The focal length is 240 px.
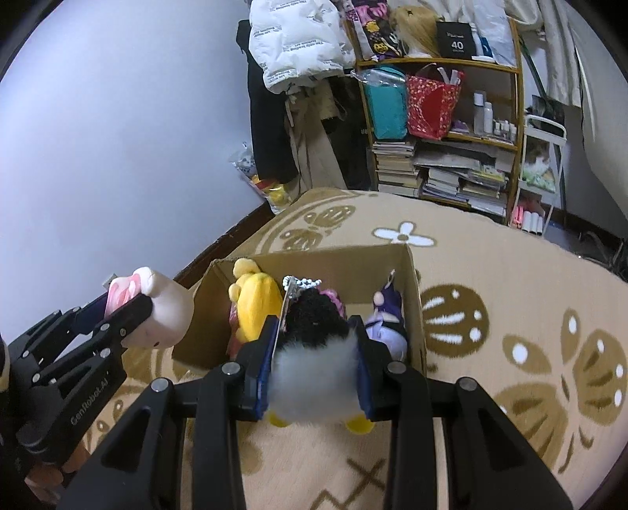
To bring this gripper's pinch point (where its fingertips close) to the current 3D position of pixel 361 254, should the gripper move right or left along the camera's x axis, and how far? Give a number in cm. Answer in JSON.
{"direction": "right", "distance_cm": 5.0}

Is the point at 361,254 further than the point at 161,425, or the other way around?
the point at 361,254

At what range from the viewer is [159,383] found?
2.37 inches

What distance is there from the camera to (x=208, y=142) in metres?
0.995

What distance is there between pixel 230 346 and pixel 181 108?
1.091m

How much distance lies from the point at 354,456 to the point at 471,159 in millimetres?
1116

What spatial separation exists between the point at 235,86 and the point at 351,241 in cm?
110.3

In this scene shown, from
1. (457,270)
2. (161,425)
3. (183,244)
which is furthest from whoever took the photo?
(183,244)

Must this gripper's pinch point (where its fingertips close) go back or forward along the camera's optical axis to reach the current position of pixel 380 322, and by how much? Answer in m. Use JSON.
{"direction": "forward", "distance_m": 0.096}

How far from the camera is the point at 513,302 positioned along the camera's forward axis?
0.846 ft

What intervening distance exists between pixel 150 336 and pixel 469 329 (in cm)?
34.5

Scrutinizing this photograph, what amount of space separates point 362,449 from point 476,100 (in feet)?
3.696

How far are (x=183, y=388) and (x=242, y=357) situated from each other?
0.026 meters

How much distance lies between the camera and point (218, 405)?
0.055 metres

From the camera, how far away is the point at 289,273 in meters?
0.294

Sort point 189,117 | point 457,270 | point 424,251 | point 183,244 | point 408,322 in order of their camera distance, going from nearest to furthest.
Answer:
1. point 408,322
2. point 457,270
3. point 424,251
4. point 189,117
5. point 183,244

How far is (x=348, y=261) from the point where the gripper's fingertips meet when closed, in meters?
0.147

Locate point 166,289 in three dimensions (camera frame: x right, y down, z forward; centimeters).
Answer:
(-11.0, 2.2, 15.6)

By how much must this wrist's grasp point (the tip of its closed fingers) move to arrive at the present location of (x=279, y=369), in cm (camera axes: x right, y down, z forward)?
(-1.4, 0.4, -4.6)

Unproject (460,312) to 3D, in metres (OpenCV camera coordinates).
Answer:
(0.198, 0.070, 0.278)

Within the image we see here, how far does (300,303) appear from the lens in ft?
0.380

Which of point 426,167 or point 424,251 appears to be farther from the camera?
point 426,167

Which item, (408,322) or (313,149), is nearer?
(408,322)

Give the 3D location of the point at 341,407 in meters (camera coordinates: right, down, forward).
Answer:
(0.011, 0.057, 0.081)

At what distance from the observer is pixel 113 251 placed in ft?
2.672

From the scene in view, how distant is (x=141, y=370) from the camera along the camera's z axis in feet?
1.081

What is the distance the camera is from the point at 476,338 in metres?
0.245
